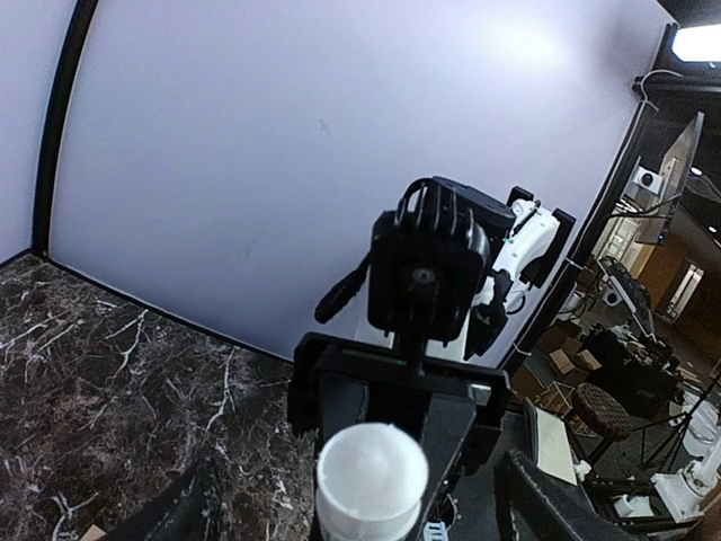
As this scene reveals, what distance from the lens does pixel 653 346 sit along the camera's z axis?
9.945ft

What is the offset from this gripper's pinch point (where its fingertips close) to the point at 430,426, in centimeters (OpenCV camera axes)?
(2.8, 0.5, 4.4)

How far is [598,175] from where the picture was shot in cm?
59.9

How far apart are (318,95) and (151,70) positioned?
0.970 ft

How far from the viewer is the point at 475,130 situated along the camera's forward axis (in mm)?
578

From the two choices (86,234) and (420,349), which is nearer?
(420,349)

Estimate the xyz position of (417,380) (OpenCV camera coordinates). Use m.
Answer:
(0.028, 0.046, 0.157)

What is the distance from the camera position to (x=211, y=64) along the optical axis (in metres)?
0.54

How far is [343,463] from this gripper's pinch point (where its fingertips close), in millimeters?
29

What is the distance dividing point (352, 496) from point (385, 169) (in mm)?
581

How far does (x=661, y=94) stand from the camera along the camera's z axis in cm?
46.9

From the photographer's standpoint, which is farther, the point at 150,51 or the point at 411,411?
the point at 150,51

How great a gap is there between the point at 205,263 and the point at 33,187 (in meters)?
0.41

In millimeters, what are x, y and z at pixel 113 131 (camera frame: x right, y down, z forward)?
(-427, -252, 573)

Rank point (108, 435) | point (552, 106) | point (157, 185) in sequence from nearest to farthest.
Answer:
point (108, 435) < point (552, 106) < point (157, 185)

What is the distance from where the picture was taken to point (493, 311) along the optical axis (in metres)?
0.28

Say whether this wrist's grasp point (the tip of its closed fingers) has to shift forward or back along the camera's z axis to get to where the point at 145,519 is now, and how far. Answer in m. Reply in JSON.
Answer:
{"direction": "back", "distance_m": 0.036}

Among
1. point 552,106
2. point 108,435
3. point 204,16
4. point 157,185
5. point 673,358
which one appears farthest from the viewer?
point 673,358

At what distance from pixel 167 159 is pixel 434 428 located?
62.9 centimetres

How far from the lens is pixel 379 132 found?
58.3 centimetres

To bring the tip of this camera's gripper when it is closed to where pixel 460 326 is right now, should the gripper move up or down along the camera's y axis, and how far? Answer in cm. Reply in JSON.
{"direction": "up", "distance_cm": 3.4}

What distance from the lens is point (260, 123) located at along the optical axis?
1.892 ft

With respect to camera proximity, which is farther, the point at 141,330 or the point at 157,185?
the point at 157,185

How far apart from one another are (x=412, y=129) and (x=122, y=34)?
21.17 inches

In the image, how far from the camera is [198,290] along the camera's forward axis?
689 millimetres

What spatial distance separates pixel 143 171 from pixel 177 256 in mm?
167

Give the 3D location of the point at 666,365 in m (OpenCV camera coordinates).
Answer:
(3.025, 0.899, 2.779)
